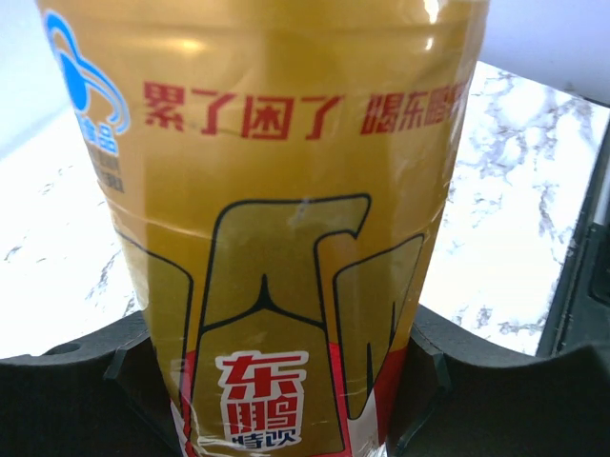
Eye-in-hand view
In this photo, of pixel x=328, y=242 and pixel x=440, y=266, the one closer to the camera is pixel x=328, y=242.
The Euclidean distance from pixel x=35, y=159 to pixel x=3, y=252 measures 14.9 cm.
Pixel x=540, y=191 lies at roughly 50.8 cm from the camera.
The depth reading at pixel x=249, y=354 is 7.2 cm.
